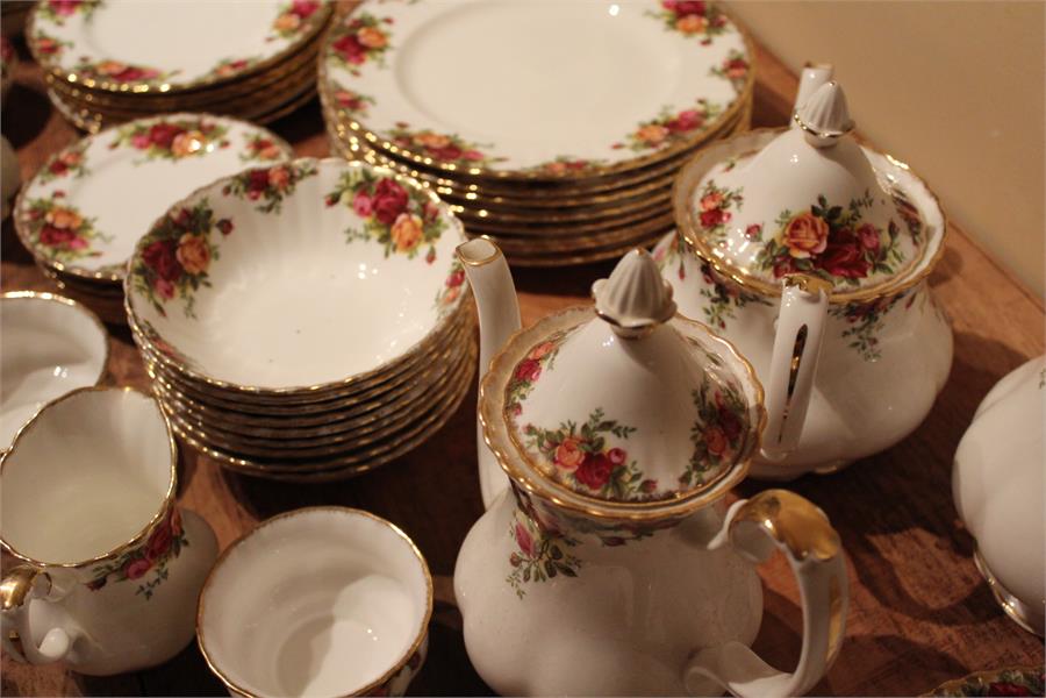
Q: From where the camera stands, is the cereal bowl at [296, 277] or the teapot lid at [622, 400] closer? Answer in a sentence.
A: It looks like the teapot lid is nearer.
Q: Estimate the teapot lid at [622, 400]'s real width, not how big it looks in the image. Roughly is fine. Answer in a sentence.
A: I'd say 0.10 m.
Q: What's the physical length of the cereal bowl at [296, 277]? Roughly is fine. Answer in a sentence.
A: I make the cereal bowl at [296, 277] about 0.17 m.
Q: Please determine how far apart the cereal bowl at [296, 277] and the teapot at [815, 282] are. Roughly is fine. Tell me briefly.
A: Best guess: 0.30 m.
